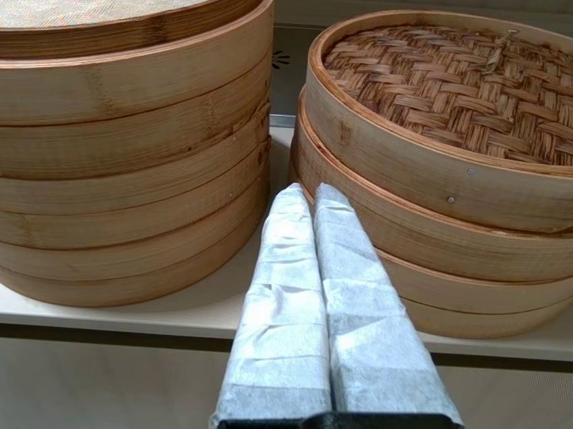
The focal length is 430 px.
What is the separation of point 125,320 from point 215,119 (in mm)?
165

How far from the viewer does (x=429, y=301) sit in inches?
12.21

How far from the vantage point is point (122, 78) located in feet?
0.706

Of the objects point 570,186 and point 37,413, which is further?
point 37,413

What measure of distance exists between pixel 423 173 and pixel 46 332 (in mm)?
305

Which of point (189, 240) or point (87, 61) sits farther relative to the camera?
point (189, 240)

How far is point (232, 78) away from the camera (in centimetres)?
26.3

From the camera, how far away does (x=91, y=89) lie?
0.697ft

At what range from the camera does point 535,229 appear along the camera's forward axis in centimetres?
26.1

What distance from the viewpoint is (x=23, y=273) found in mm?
300

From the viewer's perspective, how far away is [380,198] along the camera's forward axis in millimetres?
280

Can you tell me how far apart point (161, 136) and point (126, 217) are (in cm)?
6.1

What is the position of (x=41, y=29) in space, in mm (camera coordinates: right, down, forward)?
(-115, -87, 197)

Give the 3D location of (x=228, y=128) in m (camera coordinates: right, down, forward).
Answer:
(-0.038, -0.057, 0.284)

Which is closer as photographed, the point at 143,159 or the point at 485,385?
the point at 143,159

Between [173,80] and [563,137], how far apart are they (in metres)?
0.236

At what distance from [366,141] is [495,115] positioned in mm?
85

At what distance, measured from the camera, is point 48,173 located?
0.238 m

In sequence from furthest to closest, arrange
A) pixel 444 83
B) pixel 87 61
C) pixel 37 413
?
1. pixel 37 413
2. pixel 444 83
3. pixel 87 61

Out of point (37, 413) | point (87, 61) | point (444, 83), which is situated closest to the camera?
point (87, 61)

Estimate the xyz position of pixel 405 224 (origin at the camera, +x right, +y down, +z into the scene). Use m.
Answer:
(0.076, 0.006, 0.280)

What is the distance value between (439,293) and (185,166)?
0.192 m

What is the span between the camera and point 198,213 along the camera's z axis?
304 mm
